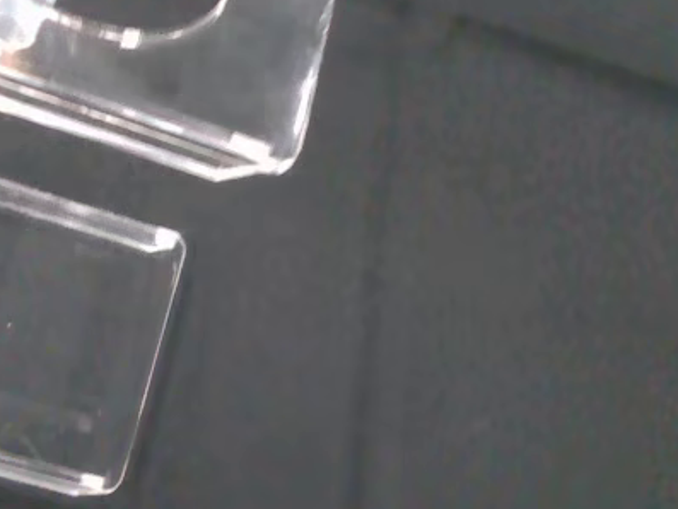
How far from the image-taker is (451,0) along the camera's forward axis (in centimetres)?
49.2

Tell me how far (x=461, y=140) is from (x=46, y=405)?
211 mm

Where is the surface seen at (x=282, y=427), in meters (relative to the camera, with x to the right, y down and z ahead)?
(-0.020, 0.060, 0.364)

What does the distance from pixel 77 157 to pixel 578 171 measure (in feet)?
0.726

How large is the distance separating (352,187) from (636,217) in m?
0.136

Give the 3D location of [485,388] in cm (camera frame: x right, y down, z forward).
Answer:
(5.6, 5.1, 40.0)

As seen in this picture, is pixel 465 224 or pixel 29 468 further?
pixel 465 224

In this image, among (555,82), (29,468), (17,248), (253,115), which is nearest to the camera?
(253,115)

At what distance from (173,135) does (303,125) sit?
2.4 cm

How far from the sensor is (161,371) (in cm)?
35.8

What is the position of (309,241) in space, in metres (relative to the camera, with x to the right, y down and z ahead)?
(-0.011, -0.005, 0.402)

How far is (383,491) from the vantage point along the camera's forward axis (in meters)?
0.367

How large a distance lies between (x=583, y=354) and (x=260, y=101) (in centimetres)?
27.1

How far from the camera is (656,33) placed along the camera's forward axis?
533 millimetres

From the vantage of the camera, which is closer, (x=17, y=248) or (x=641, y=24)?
(x=17, y=248)

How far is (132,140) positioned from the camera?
0.182 m

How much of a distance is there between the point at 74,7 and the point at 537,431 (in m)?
0.246

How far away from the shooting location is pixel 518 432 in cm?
39.6

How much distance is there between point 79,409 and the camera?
1.119ft

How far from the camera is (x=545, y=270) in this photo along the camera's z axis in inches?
17.19

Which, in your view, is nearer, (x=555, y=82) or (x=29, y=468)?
(x=29, y=468)

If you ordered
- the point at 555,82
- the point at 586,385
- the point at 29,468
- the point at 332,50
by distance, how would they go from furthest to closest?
the point at 555,82 → the point at 332,50 → the point at 586,385 → the point at 29,468

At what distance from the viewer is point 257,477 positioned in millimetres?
353
